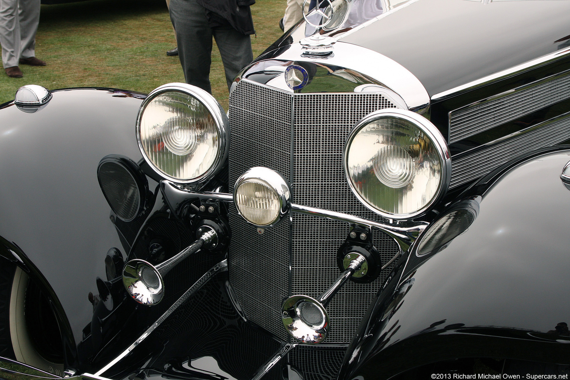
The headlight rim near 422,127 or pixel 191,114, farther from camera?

Pixel 191,114

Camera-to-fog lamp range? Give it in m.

1.85 m

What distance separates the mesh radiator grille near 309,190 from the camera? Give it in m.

1.96 m

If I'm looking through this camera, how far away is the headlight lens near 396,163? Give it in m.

1.80 m

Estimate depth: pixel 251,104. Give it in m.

2.00 m

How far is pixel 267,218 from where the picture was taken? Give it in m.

1.87 m

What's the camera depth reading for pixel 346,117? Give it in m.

1.90 m

